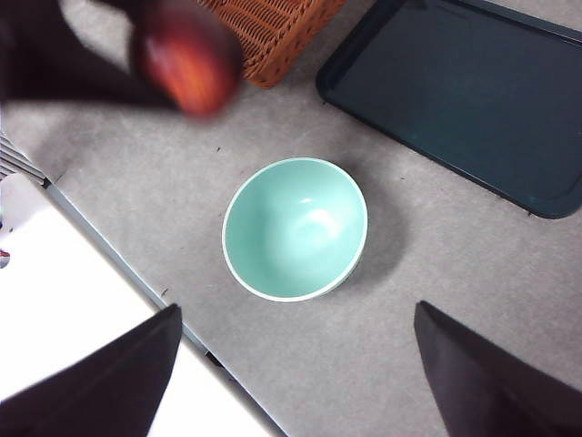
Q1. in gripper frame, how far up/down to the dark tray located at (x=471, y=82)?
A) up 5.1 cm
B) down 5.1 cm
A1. A

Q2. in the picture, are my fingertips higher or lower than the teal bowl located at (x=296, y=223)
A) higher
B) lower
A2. B

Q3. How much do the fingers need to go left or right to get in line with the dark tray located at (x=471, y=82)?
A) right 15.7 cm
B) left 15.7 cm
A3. A

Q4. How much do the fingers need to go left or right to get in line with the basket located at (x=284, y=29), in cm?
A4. left 1.3 cm

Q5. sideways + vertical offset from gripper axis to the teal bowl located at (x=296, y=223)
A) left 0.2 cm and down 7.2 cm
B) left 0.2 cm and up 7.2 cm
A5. A

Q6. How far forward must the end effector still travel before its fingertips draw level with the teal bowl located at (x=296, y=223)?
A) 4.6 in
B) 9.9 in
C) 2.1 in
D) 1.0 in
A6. B

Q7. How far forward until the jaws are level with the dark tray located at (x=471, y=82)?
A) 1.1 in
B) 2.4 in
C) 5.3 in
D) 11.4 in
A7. D

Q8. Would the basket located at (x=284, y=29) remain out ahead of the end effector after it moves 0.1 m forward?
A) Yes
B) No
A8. A

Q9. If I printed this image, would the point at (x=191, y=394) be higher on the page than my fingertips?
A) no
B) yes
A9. A

